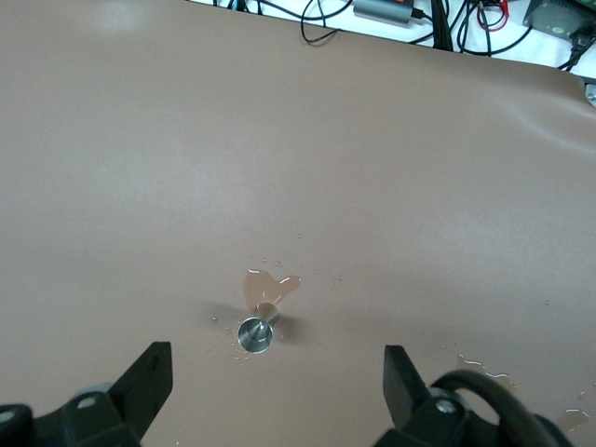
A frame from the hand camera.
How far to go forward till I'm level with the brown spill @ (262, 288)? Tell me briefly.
428 mm or so.
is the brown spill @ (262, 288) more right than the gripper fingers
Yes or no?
No.
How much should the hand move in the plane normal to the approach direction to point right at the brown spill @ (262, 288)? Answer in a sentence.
The gripper should go 55 mm to the left and 76 mm down.
